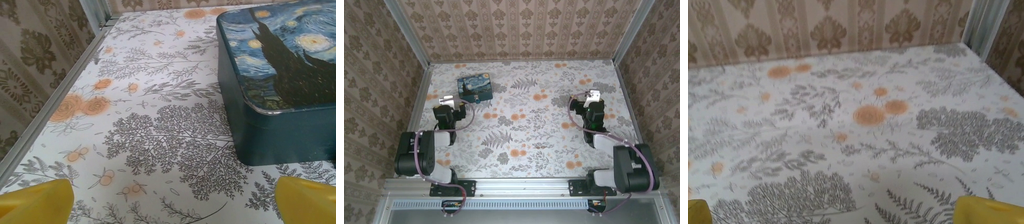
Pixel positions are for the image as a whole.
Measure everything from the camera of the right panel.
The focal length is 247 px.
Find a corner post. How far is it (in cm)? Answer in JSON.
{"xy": [997, 2], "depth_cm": 41.2}
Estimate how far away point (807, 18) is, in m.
0.441
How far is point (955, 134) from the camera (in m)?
0.291
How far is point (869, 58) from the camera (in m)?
0.435
